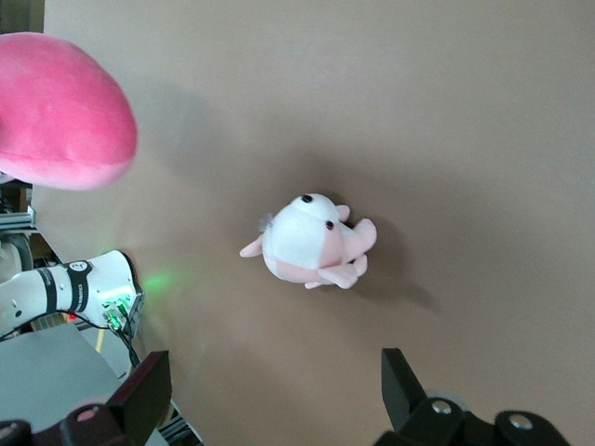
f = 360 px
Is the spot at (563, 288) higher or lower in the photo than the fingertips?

The spot at (563, 288) is higher in the photo.

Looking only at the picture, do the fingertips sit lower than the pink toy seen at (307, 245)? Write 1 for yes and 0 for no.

1.

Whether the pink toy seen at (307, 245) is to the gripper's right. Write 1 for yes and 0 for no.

1

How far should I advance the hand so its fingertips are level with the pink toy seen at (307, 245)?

Around 26 cm forward.

